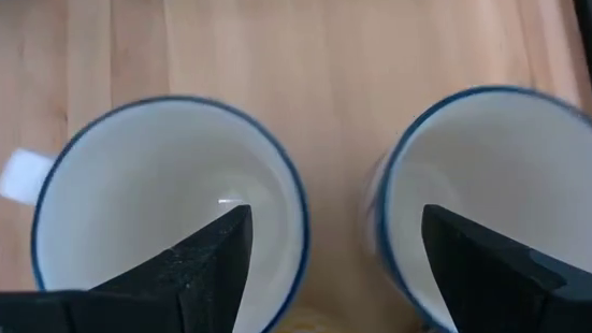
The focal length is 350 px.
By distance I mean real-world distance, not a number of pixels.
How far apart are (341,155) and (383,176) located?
10.5 cm

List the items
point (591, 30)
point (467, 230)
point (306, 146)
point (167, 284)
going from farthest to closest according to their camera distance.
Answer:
point (591, 30), point (306, 146), point (467, 230), point (167, 284)

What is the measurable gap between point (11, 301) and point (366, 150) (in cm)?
19.7

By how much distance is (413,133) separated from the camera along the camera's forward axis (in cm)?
11.1

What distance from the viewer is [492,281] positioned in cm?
7.1

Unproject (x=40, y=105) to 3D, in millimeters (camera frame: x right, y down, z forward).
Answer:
(-270, -64, 374)

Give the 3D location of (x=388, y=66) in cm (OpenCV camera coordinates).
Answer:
(6.0, -6.5, 22.3)

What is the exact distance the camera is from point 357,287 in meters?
0.209

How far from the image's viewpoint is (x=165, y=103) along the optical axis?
4.46 inches

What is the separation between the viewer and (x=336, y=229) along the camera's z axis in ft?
0.700

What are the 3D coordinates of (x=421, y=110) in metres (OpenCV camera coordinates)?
(0.081, -0.036, 0.221)

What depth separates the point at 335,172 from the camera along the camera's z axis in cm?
21.7

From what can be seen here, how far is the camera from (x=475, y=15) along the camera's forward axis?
38.6cm

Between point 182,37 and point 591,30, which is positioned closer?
point 182,37

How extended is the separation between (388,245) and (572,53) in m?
0.425

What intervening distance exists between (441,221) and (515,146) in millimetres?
54

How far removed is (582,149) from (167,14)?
232mm

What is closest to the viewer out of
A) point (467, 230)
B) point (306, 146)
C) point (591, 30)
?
point (467, 230)

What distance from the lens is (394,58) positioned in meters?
0.224

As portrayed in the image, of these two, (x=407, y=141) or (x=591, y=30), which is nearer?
(x=407, y=141)

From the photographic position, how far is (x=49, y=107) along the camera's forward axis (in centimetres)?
37.4

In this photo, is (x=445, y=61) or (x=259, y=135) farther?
(x=445, y=61)

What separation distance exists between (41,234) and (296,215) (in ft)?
0.254
